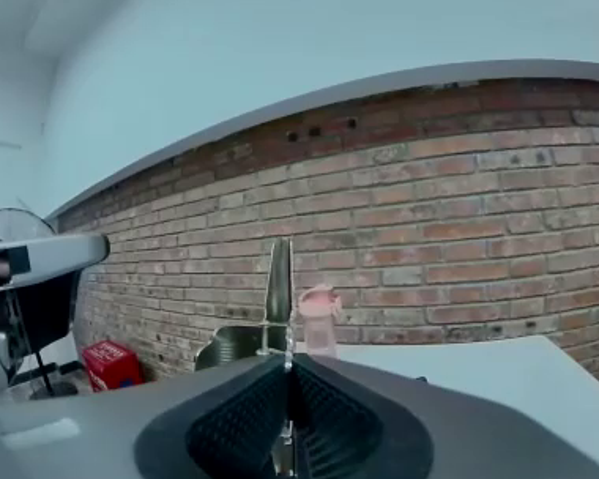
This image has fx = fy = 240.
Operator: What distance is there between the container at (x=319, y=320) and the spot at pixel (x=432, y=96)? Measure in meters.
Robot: 0.702 m
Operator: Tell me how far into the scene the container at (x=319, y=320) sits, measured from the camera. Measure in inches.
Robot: It's 20.8 in away.
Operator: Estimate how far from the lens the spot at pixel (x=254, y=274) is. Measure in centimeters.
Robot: 83.6 cm.
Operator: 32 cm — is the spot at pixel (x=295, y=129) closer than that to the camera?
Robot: no
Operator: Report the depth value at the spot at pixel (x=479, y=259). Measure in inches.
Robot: Roughly 22.8 in from the viewpoint.
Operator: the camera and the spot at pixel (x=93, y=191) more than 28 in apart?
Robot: yes
